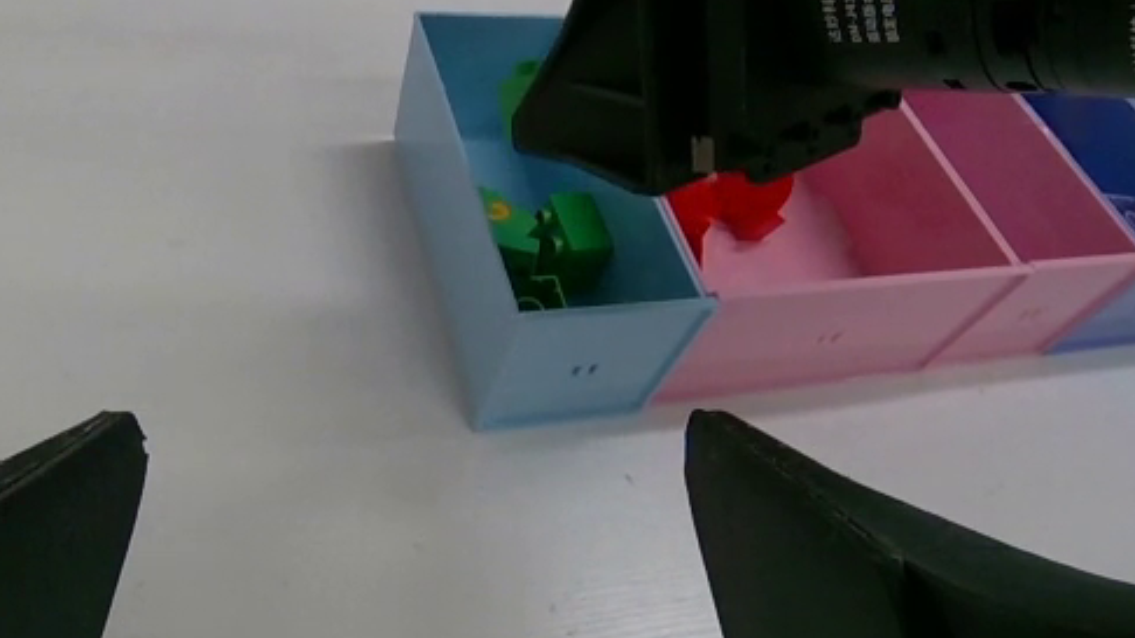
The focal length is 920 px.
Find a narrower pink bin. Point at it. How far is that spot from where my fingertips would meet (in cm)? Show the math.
Where the fingertips would meet: pixel (407, 430), depth ≈ 14.9 cm
Narrower pink bin: pixel (916, 237), depth ≈ 41.4 cm
Forward = object depth - fingertip depth = 41.4 - 14.9 = 26.5 cm
Right of the fingertips ≈ 22.1 cm
Down from the fingertips ≈ -5.9 cm
Distance = √(forward² + right² + down²) = √(26.5² + 22.1² + (-5.9)²) = 35.0 cm
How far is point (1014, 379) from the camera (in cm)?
43.1
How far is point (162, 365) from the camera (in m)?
0.346
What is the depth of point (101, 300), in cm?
35.8
